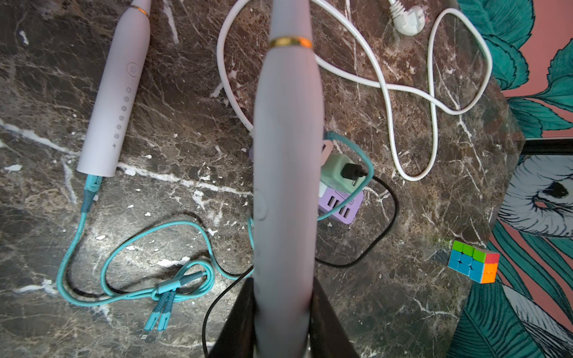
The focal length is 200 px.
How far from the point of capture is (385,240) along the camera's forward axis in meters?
0.341

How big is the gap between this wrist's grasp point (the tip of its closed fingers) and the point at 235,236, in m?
0.151

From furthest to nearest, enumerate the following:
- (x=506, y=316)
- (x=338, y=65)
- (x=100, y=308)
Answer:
1. (x=506, y=316)
2. (x=338, y=65)
3. (x=100, y=308)

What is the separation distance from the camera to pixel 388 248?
34.6cm

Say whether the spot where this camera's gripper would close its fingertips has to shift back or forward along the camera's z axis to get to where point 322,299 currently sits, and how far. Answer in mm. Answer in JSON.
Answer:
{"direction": "back", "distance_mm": 18}

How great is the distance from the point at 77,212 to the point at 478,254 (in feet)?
1.997

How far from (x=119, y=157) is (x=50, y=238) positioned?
82 millimetres

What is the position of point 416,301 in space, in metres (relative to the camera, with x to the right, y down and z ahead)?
(0.265, 0.234, 0.392)

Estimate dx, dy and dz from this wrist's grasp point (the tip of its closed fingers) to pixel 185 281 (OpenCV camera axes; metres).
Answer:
(-0.095, 0.050, 0.105)

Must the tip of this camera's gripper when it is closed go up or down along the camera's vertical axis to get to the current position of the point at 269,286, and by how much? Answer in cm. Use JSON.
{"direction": "up", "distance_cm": 1.6}

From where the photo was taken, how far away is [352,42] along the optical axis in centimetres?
27.9

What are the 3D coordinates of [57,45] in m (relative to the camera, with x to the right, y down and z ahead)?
(-0.182, -0.097, 0.162)

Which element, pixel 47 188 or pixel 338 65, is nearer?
pixel 47 188

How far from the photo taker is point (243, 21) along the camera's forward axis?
0.717ft

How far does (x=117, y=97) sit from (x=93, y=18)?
0.070m

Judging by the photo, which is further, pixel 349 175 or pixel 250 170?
pixel 250 170

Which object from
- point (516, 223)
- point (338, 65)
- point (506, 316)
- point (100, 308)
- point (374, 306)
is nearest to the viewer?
point (100, 308)

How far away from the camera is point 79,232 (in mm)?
167

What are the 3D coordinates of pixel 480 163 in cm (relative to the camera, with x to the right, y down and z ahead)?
(44.7, -2.0, 44.8)

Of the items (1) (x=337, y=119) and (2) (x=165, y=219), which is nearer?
(2) (x=165, y=219)

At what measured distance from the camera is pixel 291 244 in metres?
0.061

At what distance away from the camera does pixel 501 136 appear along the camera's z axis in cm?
47.5

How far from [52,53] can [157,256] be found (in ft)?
0.608

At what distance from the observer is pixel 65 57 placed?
165 mm

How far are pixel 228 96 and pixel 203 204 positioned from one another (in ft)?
0.362

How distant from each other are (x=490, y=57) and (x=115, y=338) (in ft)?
2.359

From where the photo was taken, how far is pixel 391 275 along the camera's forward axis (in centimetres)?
35.5
